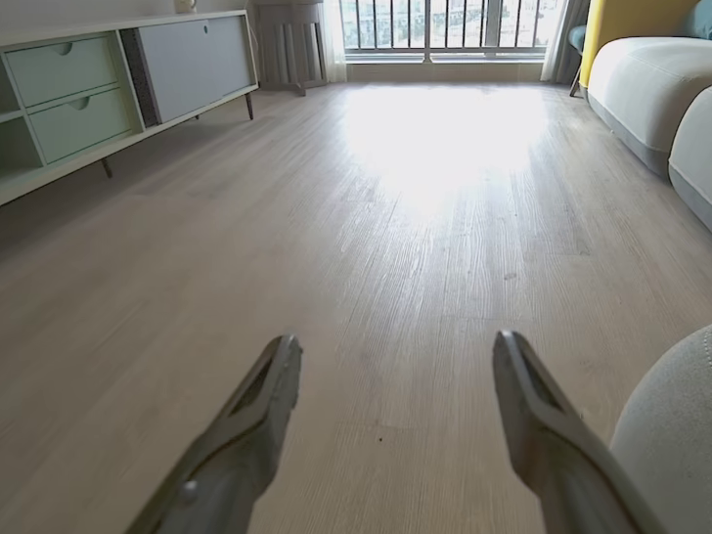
The range from the camera to point 359,525 is 1.9 ft.
The estimated depth of point 650,457 from the camera is 1.1 ft.
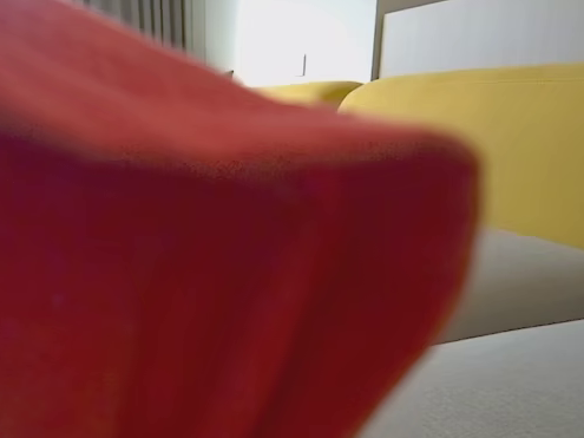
The range from the camera to point 583,13 is 5.1 ft.
The estimated depth of point 243,56 from the camera is 10.2 ft.
